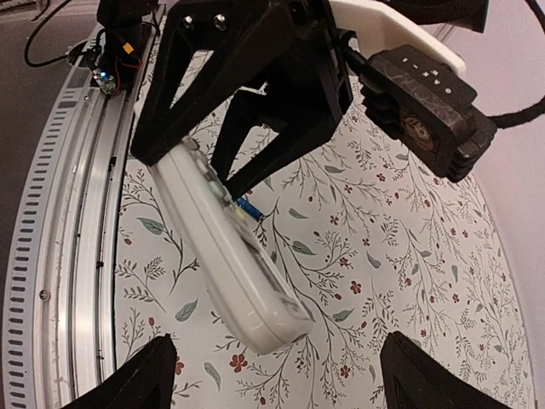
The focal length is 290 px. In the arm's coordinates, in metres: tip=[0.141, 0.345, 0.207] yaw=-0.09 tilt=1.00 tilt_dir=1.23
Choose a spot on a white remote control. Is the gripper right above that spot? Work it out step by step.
White remote control: pixel (260, 308)
Spot straight below the gripper: (204, 352)
Offset right in the picture ~ -0.010 m (measured parallel to the ground, though from here the point appears right of the landing spot)
Offset up in the picture ~ 0.014 m
Picture right, in the arm's axes = (cos(yaw), sin(yaw)) = (cos(-0.09), sin(-0.09)) = (0.996, -0.090)
Picture up, in the arm's axes = (-sin(yaw), cos(yaw)) = (0.090, 0.996)
Move = offset right * picture right + offset up * picture up = -0.010 * (0.996, -0.090) + 0.014 * (0.090, 0.996) = (-0.009, 0.015) m
New position = tip + move = (0.141, 0.345) + (-0.009, 0.015) = (0.132, 0.360) m
Length of the move = sqrt((-0.009)**2 + 0.015**2) = 0.017 m
Lined up (within 0.02 m)? 0.017 < 0.02, so yes
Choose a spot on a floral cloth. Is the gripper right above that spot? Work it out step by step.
Floral cloth: pixel (387, 247)
Spot straight below the gripper: (204, 352)
Offset right in the picture ~ 0.242 m
Offset up in the picture ~ 0.136 m
Picture right, in the arm's axes = (cos(yaw), sin(yaw)) = (cos(-0.09), sin(-0.09)) = (0.996, -0.090)
Picture up, in the arm's axes = (-sin(yaw), cos(yaw)) = (0.090, 0.996)
Move = offset right * picture right + offset up * picture up = 0.242 * (0.996, -0.090) + 0.136 * (0.090, 0.996) = (0.253, 0.114) m
New position = tip + move = (0.141, 0.345) + (0.253, 0.114) = (0.394, 0.459) m
Length of the move = sqrt(0.253**2 + 0.114**2) = 0.277 m
Lined up (within 0.02 m)? 0.277 >= 0.02, so no
